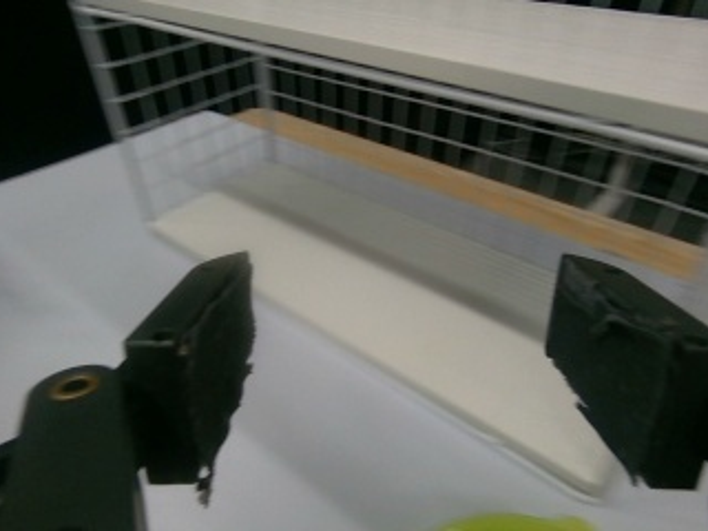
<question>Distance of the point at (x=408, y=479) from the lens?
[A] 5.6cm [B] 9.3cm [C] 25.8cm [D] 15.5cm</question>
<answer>C</answer>
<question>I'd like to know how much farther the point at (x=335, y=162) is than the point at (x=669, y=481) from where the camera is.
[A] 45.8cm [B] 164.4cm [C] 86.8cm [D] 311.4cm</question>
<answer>A</answer>
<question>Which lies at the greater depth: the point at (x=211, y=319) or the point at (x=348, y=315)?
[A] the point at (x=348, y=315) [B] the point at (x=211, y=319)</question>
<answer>A</answer>
